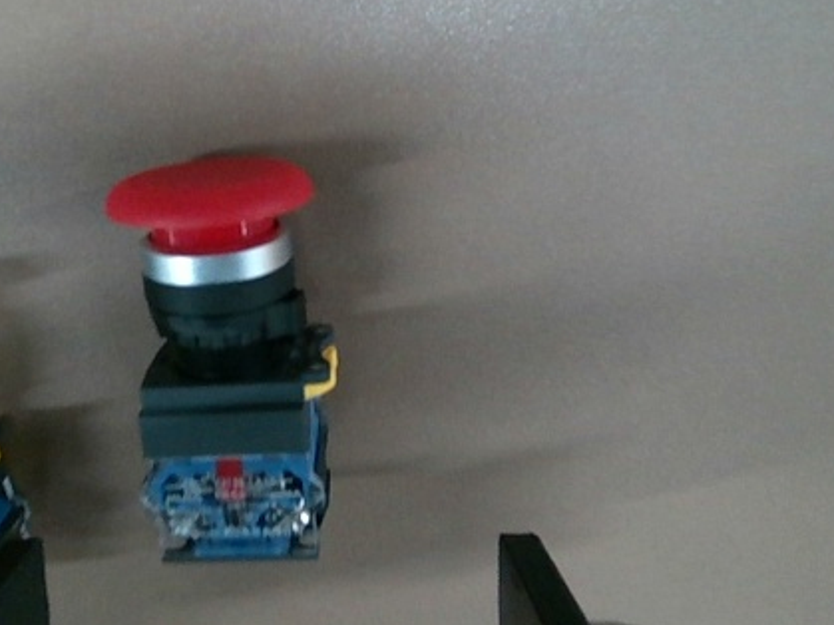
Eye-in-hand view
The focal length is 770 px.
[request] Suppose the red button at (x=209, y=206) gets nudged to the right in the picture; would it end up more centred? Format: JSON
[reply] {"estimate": "yes"}
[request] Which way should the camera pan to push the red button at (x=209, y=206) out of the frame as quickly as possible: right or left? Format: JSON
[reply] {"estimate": "right"}
